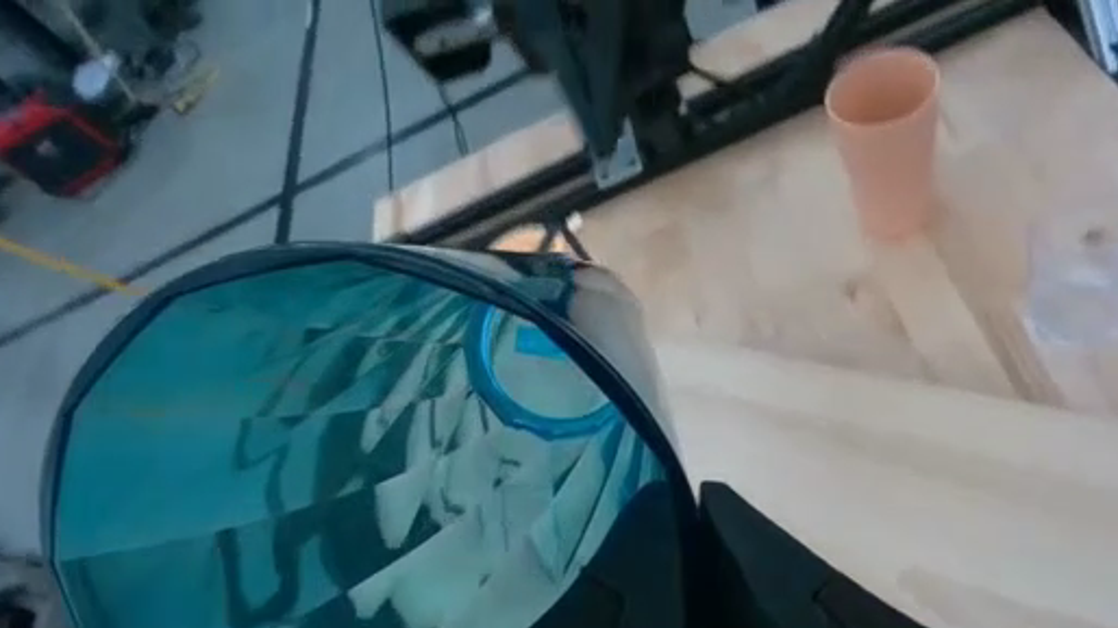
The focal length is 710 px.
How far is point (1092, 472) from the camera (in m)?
0.407
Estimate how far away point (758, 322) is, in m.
0.600
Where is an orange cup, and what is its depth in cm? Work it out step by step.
Position in the image: (886, 85)
Opposite edges: (882, 51), (882, 237)
Size in the image = 237 - 51 = 186 px
Real size ≈ 14.2 cm
Distance from the camera = focal length × real size / size in the image = 710 × 14.2 / 186 = 54.2 cm
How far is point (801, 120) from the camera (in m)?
0.694
